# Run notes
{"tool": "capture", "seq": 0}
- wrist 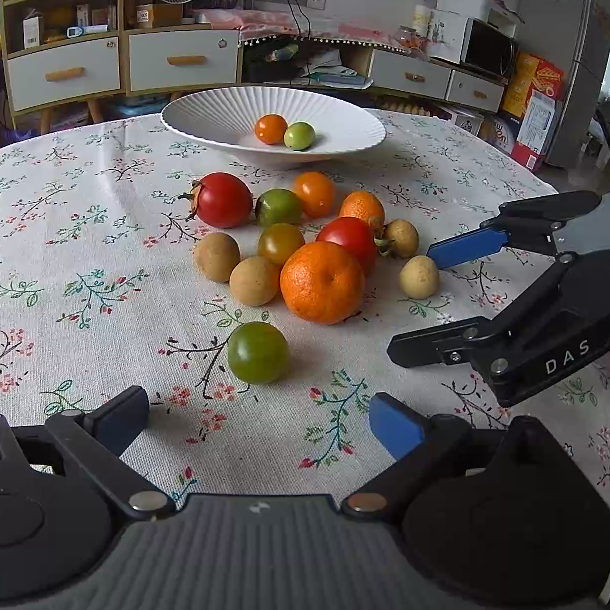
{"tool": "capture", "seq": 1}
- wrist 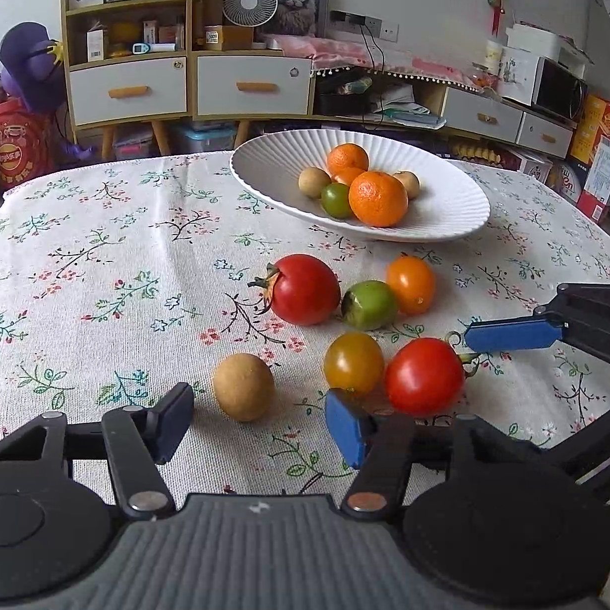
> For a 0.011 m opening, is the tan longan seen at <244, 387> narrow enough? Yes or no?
No
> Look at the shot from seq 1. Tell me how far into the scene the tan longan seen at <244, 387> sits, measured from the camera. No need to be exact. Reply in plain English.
Estimated at 0.15 m.
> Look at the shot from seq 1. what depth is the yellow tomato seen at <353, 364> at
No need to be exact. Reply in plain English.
The depth is 0.15 m.
